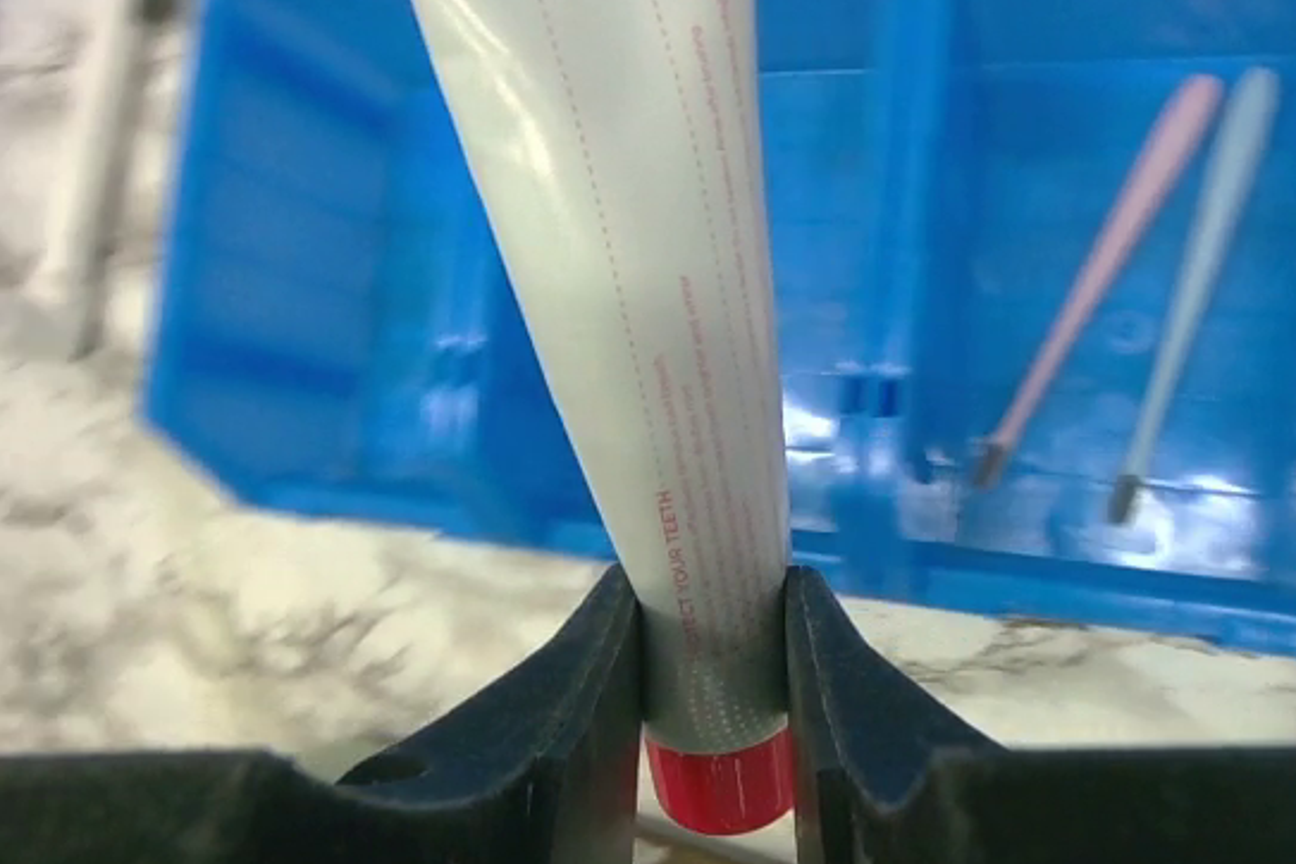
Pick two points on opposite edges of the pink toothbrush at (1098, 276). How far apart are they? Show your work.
Physical span ≈ 17.9 cm
Endpoints: (985, 485), (1207, 76)
Span in the image = √((1207 − 985)² + (485 − 76)²) = 465 px
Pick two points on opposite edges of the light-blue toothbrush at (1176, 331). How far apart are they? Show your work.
Physical span ≈ 18.1 cm
Endpoints: (1113, 522), (1264, 69)
Span in the image = √((1264 − 1113)² + (522 − 69)²) = 478 px
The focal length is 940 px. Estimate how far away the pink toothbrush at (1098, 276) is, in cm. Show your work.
Depth = focal length × physical span ÷ span in the image = 940 × 17.9 ÷ 465 = 36.2 cm
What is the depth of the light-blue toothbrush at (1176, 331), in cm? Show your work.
Depth = focal length × physical span ÷ span in the image = 940 × 18.1 ÷ 478 = 35.6 cm
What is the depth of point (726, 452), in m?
0.119
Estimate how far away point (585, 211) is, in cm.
10.1
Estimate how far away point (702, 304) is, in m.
0.108
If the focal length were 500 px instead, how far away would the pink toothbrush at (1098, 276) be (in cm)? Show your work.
Depth = focal length × physical span ÷ span in the image = 500 × 17.9 ÷ 465 = 19.2 cm
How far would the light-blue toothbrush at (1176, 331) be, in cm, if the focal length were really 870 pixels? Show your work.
Depth = focal length × physical span ÷ span in the image = 870 × 18.1 ÷ 478 = 32.9 cm
